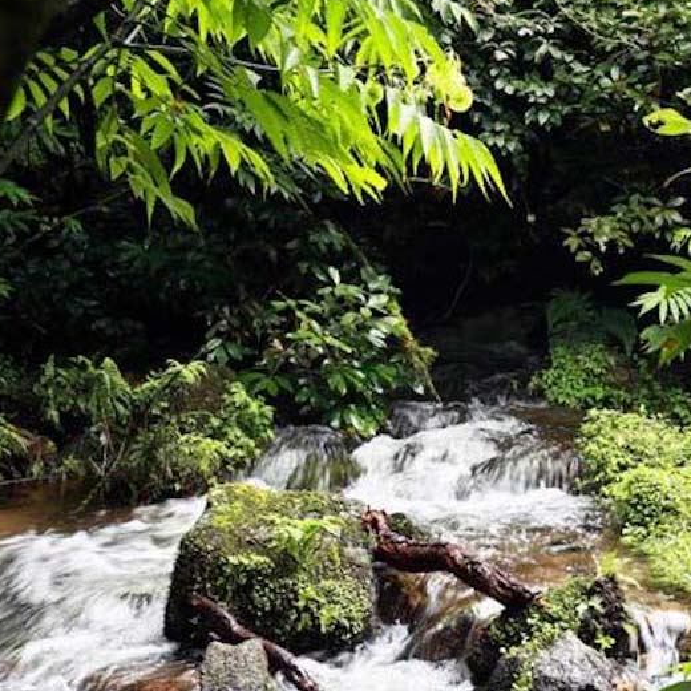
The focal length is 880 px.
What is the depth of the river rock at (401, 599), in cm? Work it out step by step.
Opposite edges: (389, 567), (390, 624)
Physical size: about 30.9 cm
Apparent size = sqrt((390 - 389)^2 + (624 - 567)^2) = 57 px
Depth = focal length * physical size / apparent size = 880 * 30.9 / 57 = 477.1 cm
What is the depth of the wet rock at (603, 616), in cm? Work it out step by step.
Opposite edges: (604, 574), (614, 658)
Physical size: about 39.3 cm
Apparent size = sqrt((614 - 604)^2 + (658 - 574)^2) = 85 px
Depth = focal length * physical size / apparent size = 880 * 39.3 / 85 = 406.9 cm
